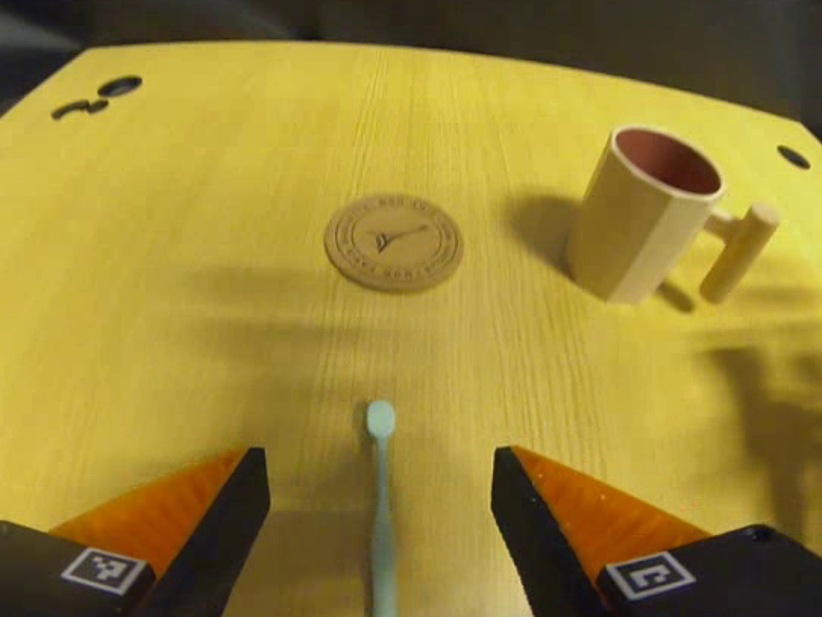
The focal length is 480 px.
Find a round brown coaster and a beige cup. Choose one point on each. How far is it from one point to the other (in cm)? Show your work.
Round brown coaster: at (392, 234), depth: about 33.0 cm
Beige cup: at (654, 191), depth: about 23.1 cm
Offset in the image plane: about 14.2 cm
Depth offset = 33.0 - 23.1 = 9.9 cm
Distance = sqrt(offset in the image plane^2 + depth offset^2) = sqrt(14.2^2 + 9.9^2) = 17.3 cm
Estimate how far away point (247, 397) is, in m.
0.23
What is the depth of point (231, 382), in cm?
23.8
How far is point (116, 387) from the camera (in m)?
0.22
